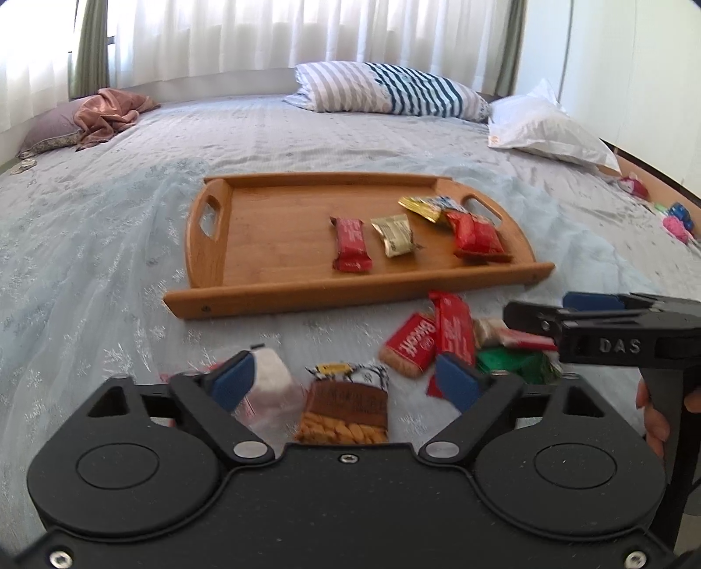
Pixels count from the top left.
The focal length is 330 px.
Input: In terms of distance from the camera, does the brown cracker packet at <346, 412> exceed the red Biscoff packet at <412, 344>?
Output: No.
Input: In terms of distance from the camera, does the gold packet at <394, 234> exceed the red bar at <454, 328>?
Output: Yes.
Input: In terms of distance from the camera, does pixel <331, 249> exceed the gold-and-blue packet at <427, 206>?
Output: No.
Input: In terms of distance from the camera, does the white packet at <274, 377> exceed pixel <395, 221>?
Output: No.
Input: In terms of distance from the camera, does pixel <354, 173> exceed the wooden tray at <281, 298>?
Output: Yes.
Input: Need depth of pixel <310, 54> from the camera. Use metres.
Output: 1.378 m.
